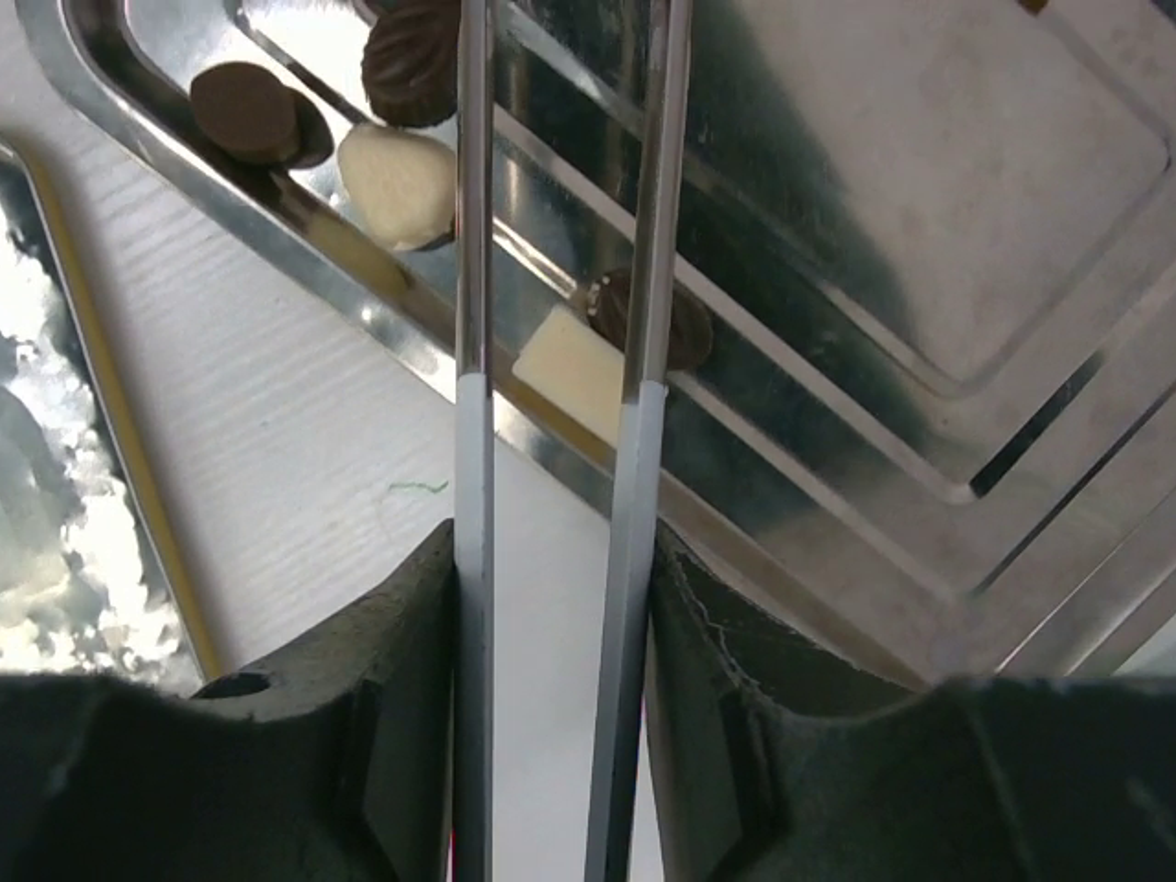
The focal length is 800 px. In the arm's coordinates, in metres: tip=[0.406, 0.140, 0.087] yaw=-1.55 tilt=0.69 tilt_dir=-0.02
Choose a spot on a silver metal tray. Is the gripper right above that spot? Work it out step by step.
Silver metal tray: pixel (991, 440)
Where the gripper would land: (548, 456)
Gap right in the image ≈ 0.126 m
Gap up in the image ≈ 0.002 m
Image right, in the arm's axes = (cos(yaw), sin(yaw)) = (cos(-1.55), sin(-1.55)) = (0.021, -1.000)
Image up, in the arm's axes = (-sin(yaw), cos(yaw)) = (1.000, 0.021)
Move = gap right × image right + gap up × image up = 0.126 × (0.021, -1.000) + 0.002 × (1.000, 0.021) = (0.005, -0.126) m
Goal = tip + move = (0.406, 0.140) + (0.005, -0.126) = (0.411, 0.014) m
Length of the move = √(0.005² + (-0.126)²) = 0.126 m
Lined up (within 0.02 m)? 0.126 ≥ 0.02, so no
